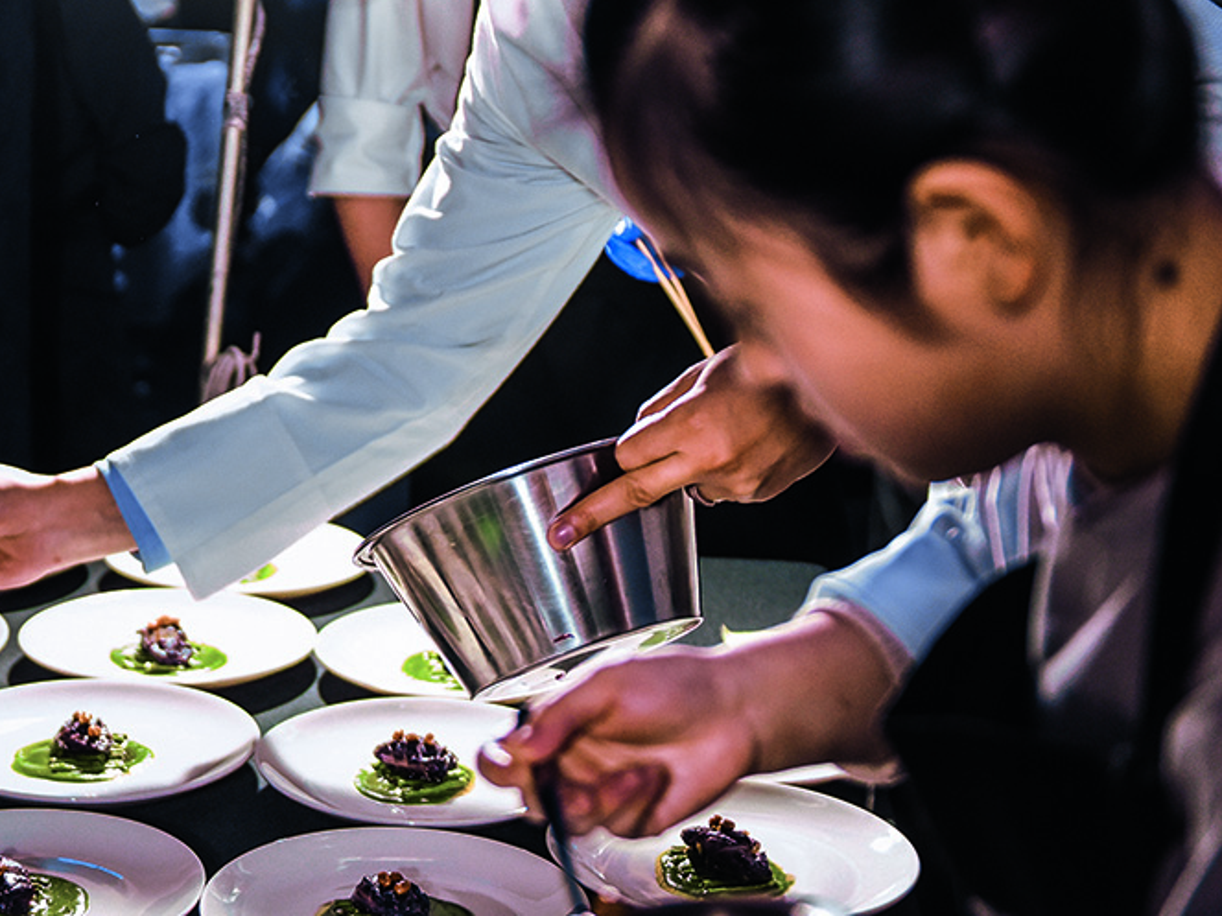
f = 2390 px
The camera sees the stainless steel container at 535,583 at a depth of 1.46 m.
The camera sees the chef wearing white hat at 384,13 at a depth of 2.86 m.
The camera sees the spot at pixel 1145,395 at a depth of 1.10 m.
